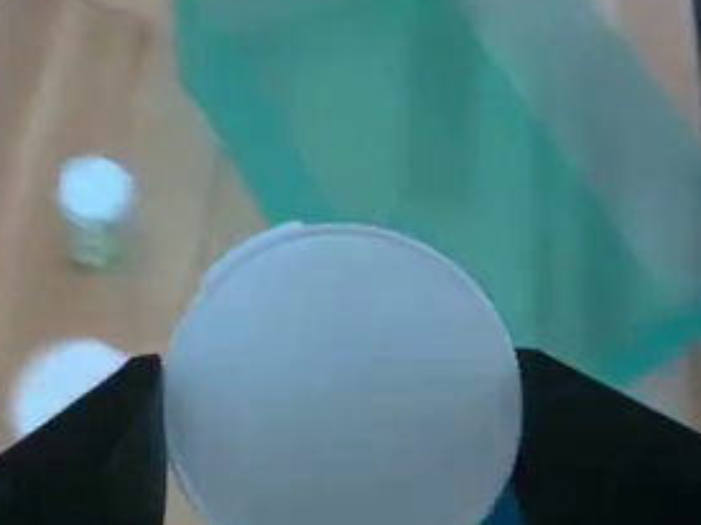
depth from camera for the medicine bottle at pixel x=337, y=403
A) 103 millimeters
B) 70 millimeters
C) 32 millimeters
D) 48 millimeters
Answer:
A
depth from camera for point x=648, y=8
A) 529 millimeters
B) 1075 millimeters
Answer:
A
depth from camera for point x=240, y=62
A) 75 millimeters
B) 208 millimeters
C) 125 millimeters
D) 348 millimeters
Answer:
D
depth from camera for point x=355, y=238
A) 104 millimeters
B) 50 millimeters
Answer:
A
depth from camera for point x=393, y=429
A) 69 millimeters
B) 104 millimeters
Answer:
B
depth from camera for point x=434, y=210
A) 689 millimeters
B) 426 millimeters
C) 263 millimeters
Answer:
B
